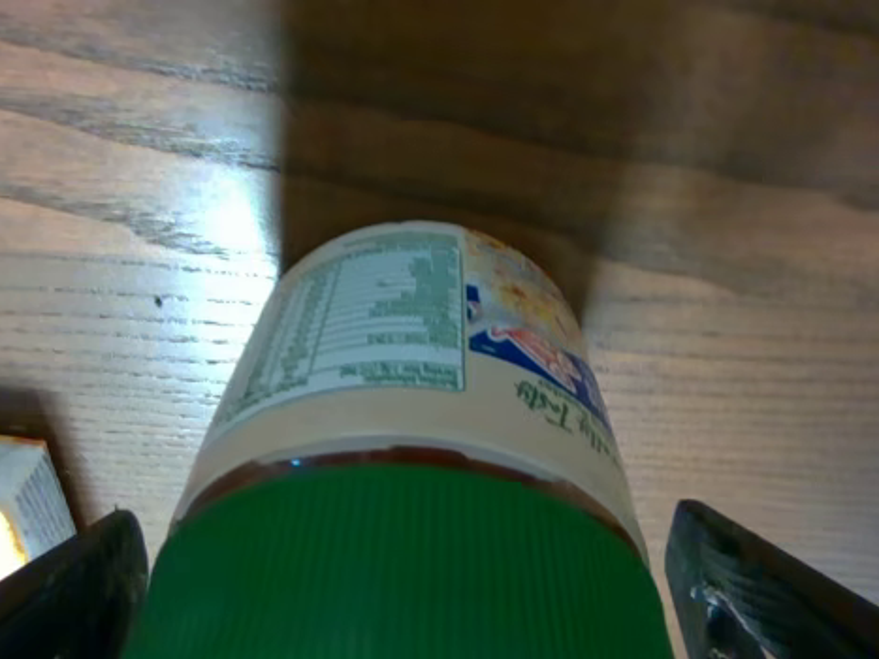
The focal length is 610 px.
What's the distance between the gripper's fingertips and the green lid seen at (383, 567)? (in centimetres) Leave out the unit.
4.0
